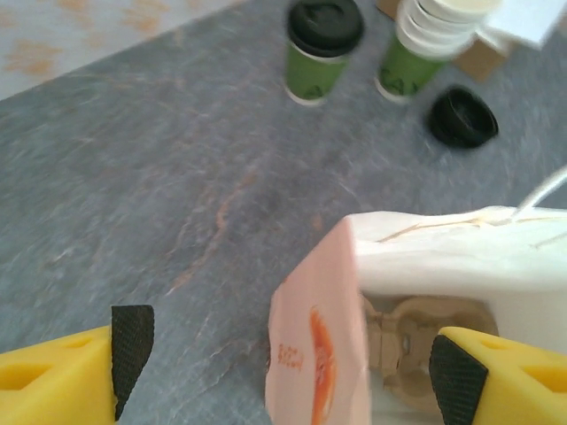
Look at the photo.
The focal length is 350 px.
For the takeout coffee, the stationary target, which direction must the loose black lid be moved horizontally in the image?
left
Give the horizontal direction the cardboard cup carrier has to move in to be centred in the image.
left
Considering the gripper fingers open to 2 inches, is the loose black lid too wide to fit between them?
yes
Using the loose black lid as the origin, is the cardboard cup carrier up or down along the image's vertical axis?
down
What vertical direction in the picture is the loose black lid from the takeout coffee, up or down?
down
